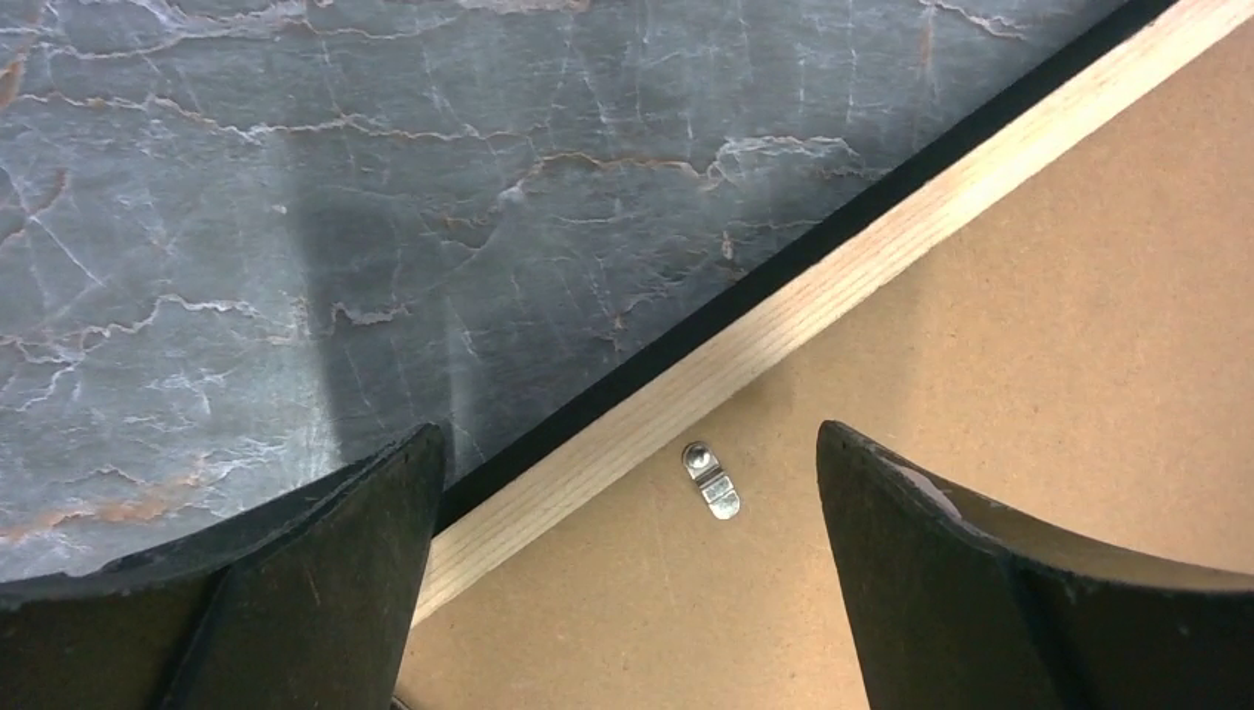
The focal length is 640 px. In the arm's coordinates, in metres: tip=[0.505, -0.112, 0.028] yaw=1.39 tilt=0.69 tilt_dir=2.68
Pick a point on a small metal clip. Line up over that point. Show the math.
Small metal clip: at (703, 465)
Going straight down, the gripper lands at: (628, 437)
Offset right in the picture: about 0.021 m
Offset up in the picture: about -0.013 m
Picture right, in the arm's axes = (cos(yaw), sin(yaw)) = (cos(1.39), sin(1.39)) = (0.180, 0.984)
Picture up, in the arm's axes = (-sin(yaw), cos(yaw)) = (-0.984, 0.180)
Move = offset right * picture right + offset up * picture up = 0.021 * (0.180, 0.984) + (-0.013) * (-0.984, 0.180) = (0.017, 0.018) m
Goal = tip + move = (0.505, -0.112) + (0.017, 0.018) = (0.522, -0.094) m
Length of the move = sqrt(0.017^2 + 0.018^2) = 0.025 m
Lined up already (within 0.02 m)? 0.025 >= 0.02, so no
